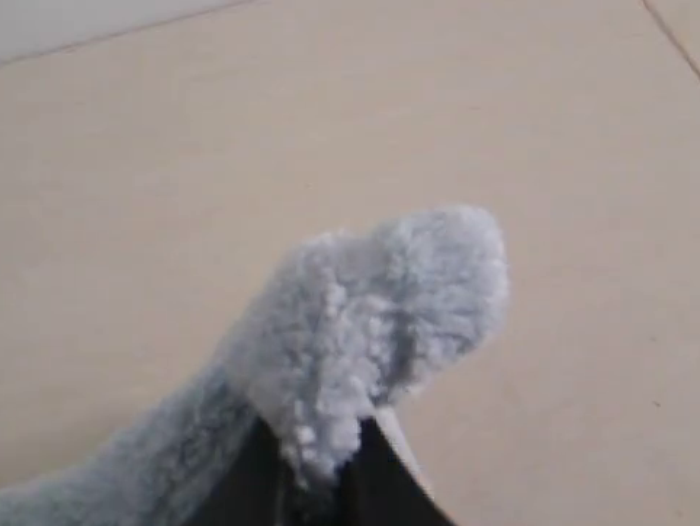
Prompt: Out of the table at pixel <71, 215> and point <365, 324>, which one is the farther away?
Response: the table at pixel <71, 215>

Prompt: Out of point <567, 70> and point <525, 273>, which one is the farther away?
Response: point <567, 70>

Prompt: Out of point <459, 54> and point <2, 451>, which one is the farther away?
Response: point <459, 54>

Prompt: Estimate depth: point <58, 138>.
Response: about 44.6 cm

